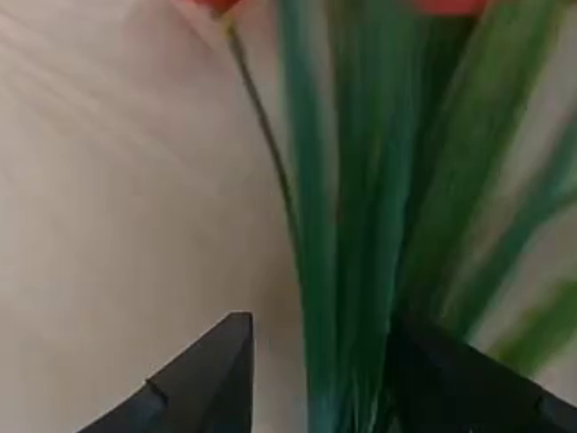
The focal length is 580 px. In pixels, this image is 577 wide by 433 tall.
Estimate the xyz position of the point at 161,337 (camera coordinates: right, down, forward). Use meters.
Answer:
(-0.025, 0.024, 0.112)

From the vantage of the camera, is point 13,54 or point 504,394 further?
point 13,54

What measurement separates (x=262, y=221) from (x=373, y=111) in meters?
0.028

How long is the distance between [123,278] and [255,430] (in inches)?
1.57

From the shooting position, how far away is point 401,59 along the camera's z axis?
0.325 ft

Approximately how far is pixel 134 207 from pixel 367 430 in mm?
61

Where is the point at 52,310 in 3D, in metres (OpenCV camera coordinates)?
(-0.048, 0.019, 0.114)

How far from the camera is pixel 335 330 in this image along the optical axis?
0.347 feet

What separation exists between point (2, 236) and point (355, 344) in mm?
73

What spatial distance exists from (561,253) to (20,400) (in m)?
0.112

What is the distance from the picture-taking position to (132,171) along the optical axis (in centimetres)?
10.8

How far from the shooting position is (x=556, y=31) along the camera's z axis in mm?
99

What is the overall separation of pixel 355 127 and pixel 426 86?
0.014 meters

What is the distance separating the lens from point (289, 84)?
0.103 m

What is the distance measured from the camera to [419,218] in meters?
0.103

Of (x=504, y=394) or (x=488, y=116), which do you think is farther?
(x=488, y=116)

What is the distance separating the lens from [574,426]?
0.211 feet

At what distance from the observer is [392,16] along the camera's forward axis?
0.323ft

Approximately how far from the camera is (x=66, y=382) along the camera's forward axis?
11.6 cm

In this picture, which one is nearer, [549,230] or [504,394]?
[504,394]

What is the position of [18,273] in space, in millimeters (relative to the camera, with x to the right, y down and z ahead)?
(-55, 12, 113)
